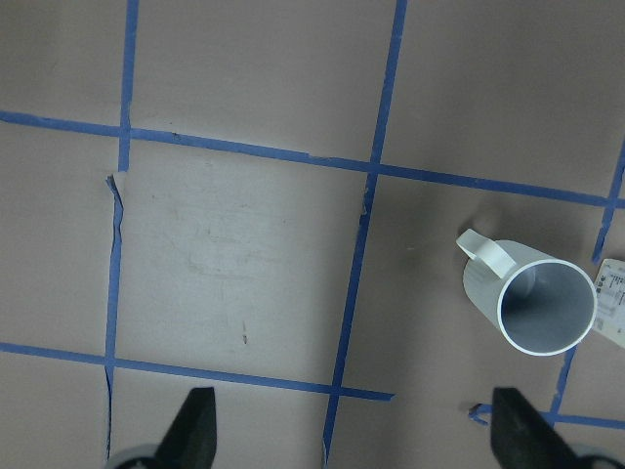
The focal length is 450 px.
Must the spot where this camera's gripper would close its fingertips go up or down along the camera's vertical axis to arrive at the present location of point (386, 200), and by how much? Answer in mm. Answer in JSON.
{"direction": "up", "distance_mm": 91}

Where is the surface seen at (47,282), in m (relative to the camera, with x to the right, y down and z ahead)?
(-0.272, 0.050, 0.455)

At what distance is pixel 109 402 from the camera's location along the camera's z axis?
48.3 cm

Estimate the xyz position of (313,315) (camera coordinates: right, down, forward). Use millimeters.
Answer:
(-3, 84, 467)

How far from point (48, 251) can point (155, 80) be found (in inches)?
7.91

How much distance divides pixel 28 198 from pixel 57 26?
16.3 centimetres

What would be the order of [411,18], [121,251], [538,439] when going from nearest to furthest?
[538,439] → [411,18] → [121,251]

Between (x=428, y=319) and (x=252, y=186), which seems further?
(x=428, y=319)

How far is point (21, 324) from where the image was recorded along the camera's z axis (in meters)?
0.464

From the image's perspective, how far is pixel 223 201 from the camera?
442 millimetres

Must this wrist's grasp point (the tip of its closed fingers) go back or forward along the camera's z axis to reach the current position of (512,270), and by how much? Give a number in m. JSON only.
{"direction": "forward", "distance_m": 0.208}

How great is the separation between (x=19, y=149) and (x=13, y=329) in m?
0.186

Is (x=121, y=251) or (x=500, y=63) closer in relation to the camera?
(x=500, y=63)

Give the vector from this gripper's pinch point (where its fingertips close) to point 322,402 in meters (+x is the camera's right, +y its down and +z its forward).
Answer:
(-0.005, 0.123, 0.326)

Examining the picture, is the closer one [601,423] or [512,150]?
[512,150]

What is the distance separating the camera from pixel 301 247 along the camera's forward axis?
1.484 ft

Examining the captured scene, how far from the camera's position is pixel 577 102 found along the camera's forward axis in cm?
42.9

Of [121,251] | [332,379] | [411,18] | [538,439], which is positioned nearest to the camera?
[538,439]

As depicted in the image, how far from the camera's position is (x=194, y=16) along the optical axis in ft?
1.339

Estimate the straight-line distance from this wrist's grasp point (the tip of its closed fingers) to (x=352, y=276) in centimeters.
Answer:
30.0

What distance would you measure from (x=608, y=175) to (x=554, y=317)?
0.154 meters

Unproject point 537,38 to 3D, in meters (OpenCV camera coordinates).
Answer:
(0.204, -0.180, 0.417)

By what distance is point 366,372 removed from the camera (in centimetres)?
48.1

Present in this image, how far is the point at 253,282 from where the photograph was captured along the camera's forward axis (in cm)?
45.9

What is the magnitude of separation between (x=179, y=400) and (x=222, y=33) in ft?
1.222

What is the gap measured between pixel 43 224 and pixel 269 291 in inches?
9.10

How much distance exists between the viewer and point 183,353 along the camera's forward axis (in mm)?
473
